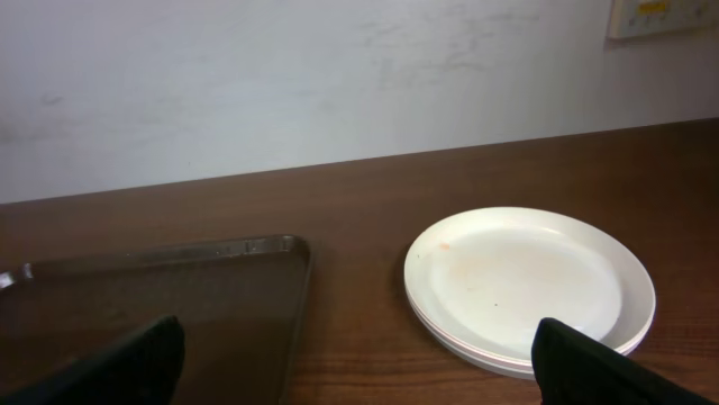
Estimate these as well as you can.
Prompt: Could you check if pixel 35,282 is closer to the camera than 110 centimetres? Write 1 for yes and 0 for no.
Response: 1

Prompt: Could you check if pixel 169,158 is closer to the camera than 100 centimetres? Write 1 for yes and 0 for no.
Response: 1

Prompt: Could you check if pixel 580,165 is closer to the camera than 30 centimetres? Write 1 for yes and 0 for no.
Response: 0

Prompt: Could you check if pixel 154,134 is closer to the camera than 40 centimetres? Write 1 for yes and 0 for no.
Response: 0

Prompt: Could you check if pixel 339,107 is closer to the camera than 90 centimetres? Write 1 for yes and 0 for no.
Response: 1

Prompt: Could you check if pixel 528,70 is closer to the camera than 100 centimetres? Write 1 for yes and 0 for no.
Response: 1

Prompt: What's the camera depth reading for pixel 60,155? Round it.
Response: 65 centimetres.

